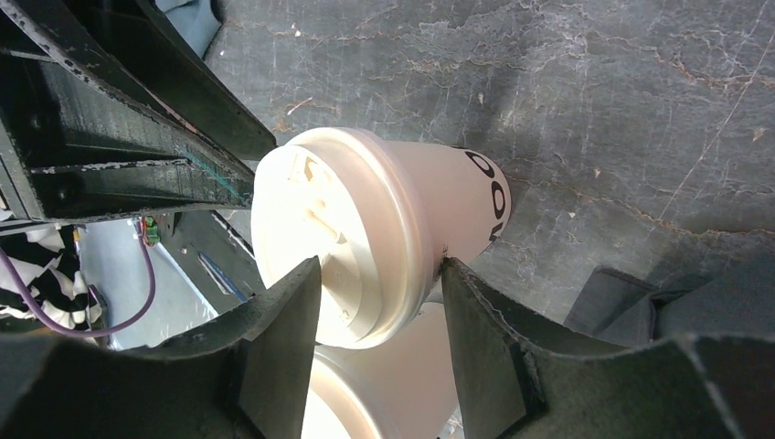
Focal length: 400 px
Q: Range to the cup at pixel (380, 205), in mm?
A: Relative to the camera, the cup at pixel (380, 205) sits at a depth of 125 mm.
